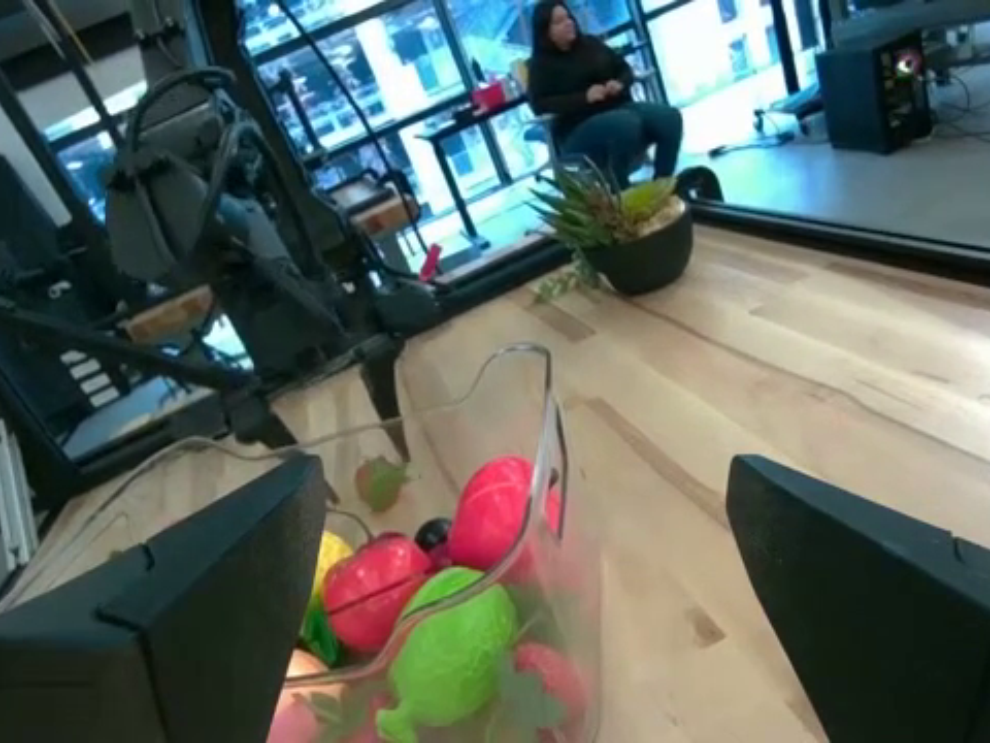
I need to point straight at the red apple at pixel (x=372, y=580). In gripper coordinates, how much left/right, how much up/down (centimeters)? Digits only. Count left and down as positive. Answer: [+6.0, +13.8]
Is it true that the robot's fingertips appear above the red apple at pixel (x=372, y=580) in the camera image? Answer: yes
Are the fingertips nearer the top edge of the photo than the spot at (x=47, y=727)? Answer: yes
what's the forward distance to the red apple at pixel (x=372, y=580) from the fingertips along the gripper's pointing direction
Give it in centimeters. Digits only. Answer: 15.3
